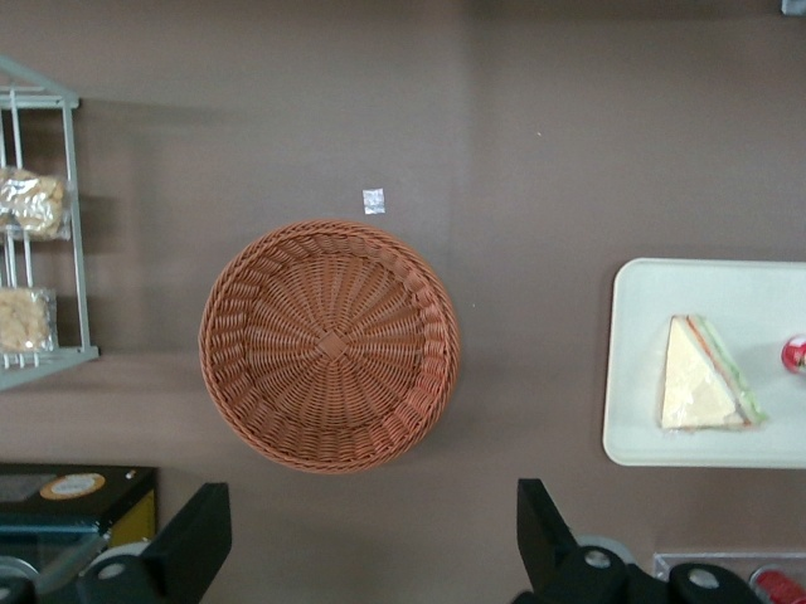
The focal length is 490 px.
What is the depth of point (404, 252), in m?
0.542
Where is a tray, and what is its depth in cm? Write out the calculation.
Pixel: (751, 301)
Endpoints: (704, 466), (708, 261)
Size in pixels = √((708 − 704)² + (466 − 261)²) = 205 px
True size ≈ 26.8 cm
Distance from the camera = focal length × true size / size in pixels = 490 × 26.8 / 205 = 64.1 cm
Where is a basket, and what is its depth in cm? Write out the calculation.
Pixel: (329, 336)
Endpoints: (200, 346), (459, 346)
Size in pixels = 459 − 200 = 259 px
True size ≈ 29.2 cm
Distance from the camera = focal length × true size / size in pixels = 490 × 29.2 / 259 = 55.2 cm
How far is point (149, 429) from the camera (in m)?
0.615
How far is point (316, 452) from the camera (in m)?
0.581
